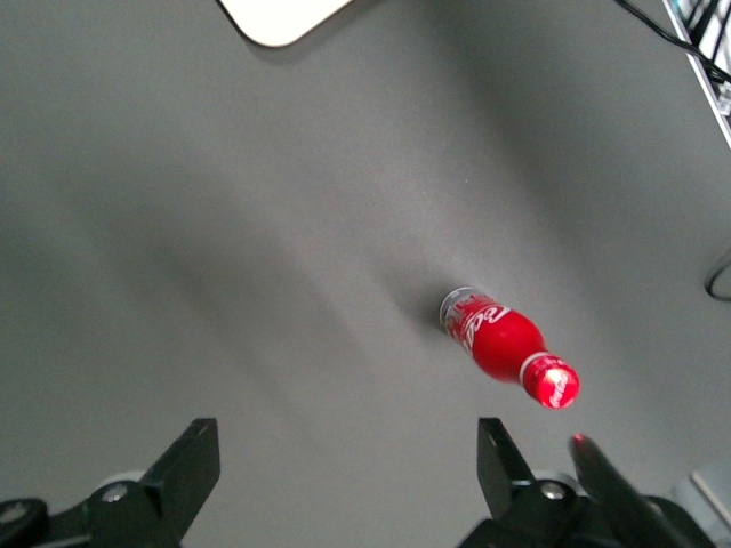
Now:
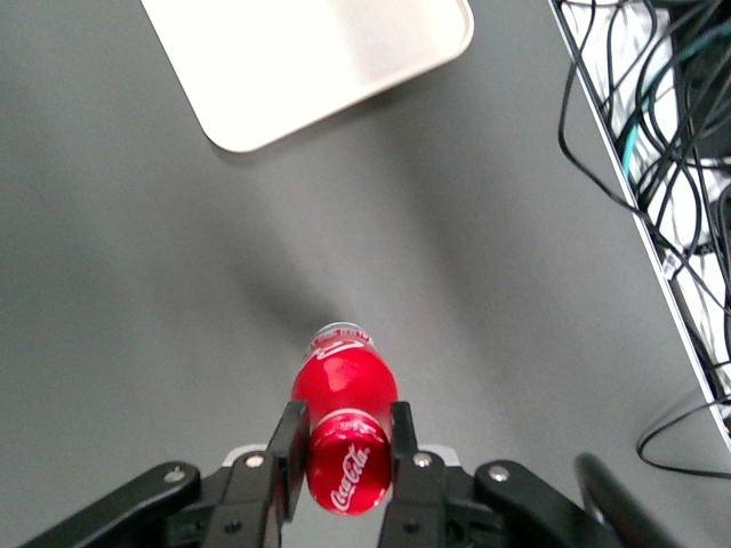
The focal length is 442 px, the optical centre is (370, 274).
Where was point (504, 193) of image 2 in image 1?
[554, 49]
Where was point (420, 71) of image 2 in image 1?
out of view
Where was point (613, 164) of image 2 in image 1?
[664, 3]
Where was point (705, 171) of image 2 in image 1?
out of view
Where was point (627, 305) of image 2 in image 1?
[687, 148]
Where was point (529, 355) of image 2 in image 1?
[596, 213]
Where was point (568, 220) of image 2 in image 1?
[621, 69]
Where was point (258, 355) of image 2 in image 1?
[336, 255]
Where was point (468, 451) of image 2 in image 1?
[549, 315]
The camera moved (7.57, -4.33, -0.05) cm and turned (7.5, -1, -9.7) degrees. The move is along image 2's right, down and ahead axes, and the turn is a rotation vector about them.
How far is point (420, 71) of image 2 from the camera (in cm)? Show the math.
In image 1: out of view, so can't triangulate
Estimated depth ≈ 40.2 cm
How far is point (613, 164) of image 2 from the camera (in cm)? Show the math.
In image 1: (664, 3)
Lens distortion: small
With the camera's turn undone = (664, 3) rotated by (-7.5, 1, 9.7) degrees = (692, 124)
Parallax in x = 692 - 613 = 79 px
Pixels from centre = 692 - 370 = 322 px
Depth = (focal length × move right - pixels from centre × move ahead) / parallax = (442 × 7.57 - 322 × (-0.05)) / 79 = (3345.94 - (-16.1)) / 79 = 3362.04 / 79 = 42.6 cm
